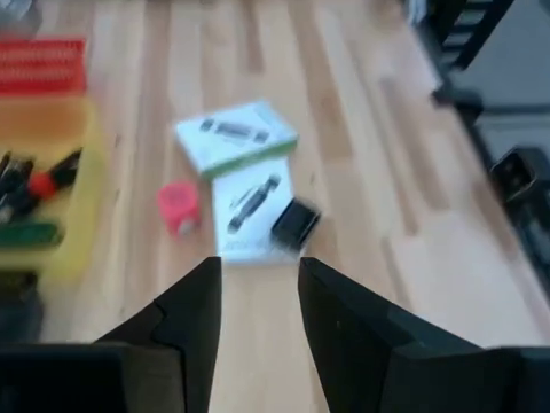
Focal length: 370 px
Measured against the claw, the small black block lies right.
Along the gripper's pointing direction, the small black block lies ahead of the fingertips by 0.21 meters.
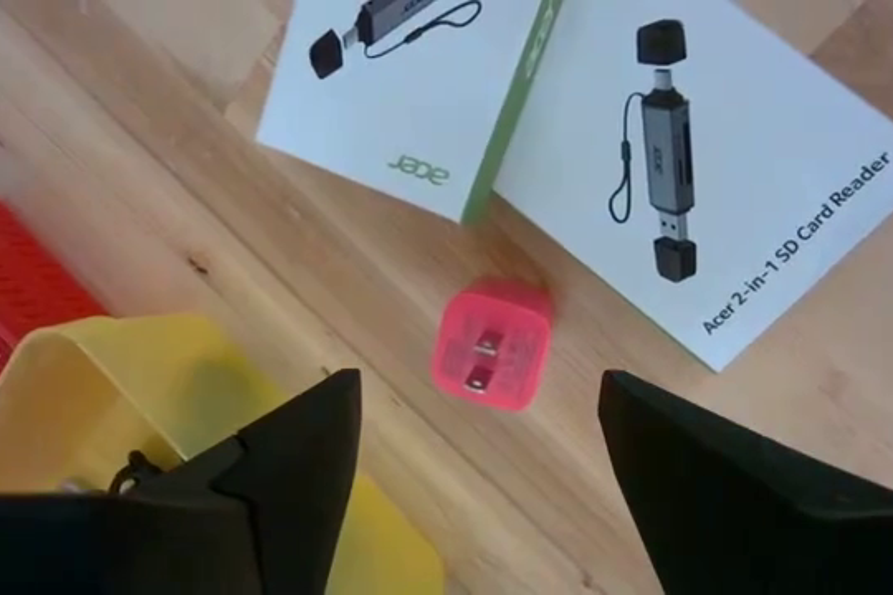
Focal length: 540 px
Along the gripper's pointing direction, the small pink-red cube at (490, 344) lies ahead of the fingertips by 0.05 meters.
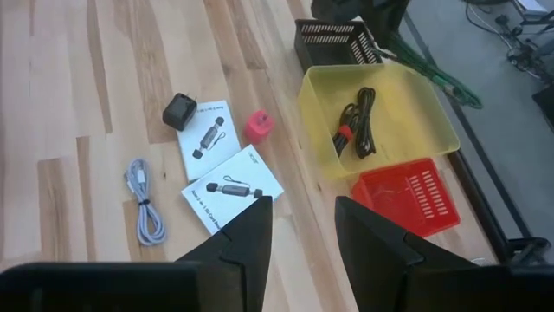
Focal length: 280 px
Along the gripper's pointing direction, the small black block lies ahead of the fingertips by 0.28 meters.
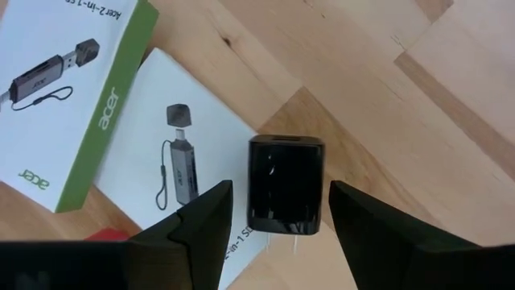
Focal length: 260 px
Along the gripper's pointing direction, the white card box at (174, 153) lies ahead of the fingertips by 0.03 meters.
